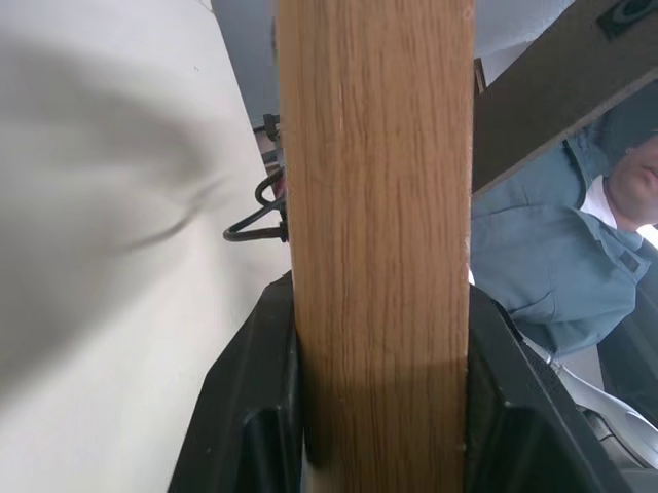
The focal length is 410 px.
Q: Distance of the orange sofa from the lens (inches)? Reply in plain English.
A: I can't find the orange sofa in this picture.
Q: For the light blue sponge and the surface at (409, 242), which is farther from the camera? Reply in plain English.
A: I can't spot any light blue sponge.
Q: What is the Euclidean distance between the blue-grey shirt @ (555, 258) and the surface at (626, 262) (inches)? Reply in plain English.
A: The actual distance between the blue-grey shirt @ (555, 258) and the surface at (626, 262) is close to 6.1 inches.
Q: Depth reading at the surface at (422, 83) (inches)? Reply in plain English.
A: From where the picture was taken, the surface at (422, 83) is about 2.4 inches away.
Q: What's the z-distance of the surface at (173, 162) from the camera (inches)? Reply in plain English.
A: The z-distance from the camera to the surface at (173, 162) is 12.9 inches.
